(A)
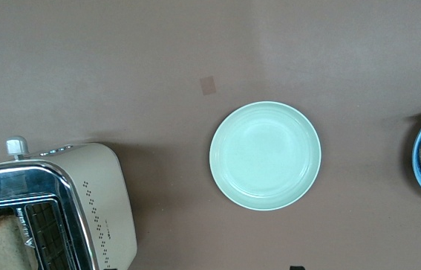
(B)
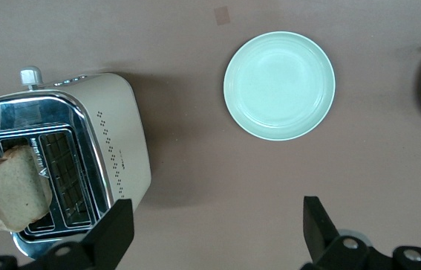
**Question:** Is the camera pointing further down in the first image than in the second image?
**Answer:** No.

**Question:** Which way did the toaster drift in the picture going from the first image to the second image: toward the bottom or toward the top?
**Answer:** Toward the top.

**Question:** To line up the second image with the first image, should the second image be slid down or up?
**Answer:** Down.

